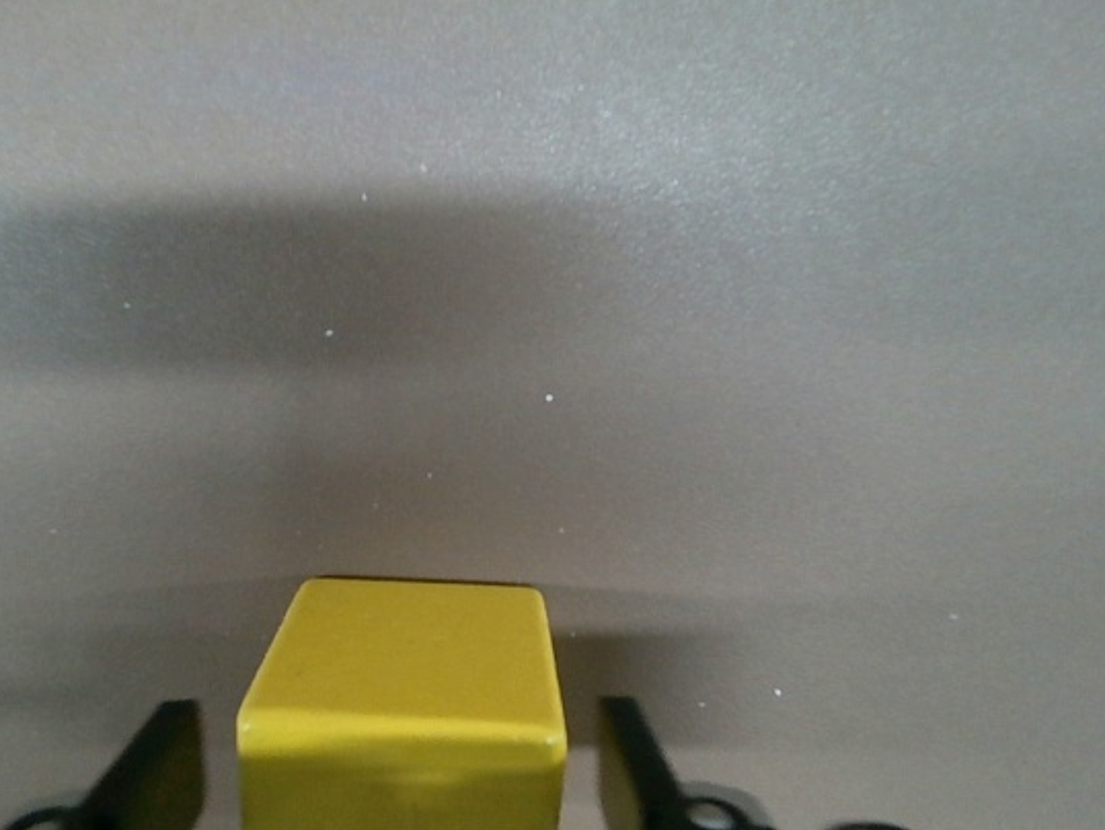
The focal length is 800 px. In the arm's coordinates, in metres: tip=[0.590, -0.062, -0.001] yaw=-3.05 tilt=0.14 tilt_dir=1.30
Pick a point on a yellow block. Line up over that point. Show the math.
Yellow block: at (401, 734)
Spot straight below the gripper: (400, 728)
Offset right in the picture ≈ 0.004 m
Offset up in the picture ≈ 0.026 m
Picture right, in the arm's axes = (cos(yaw), sin(yaw)) = (cos(-3.05), sin(-3.05)) = (-0.996, -0.091)
Picture up, in the arm's axes = (-sin(yaw), cos(yaw)) = (0.091, -0.996)
Move = offset right * picture right + offset up * picture up = 0.004 * (-0.996, -0.091) + 0.026 * (0.091, -0.996) = (-0.002, -0.026) m
Target = tip + move = (0.590, -0.062) + (-0.002, -0.026) = (0.588, -0.088) m
Length of the move = sqrt((-0.002)^2 + (-0.026)^2) = 0.026 m
Already lined up (within 0.02 m)? 0.026 >= 0.02, so no
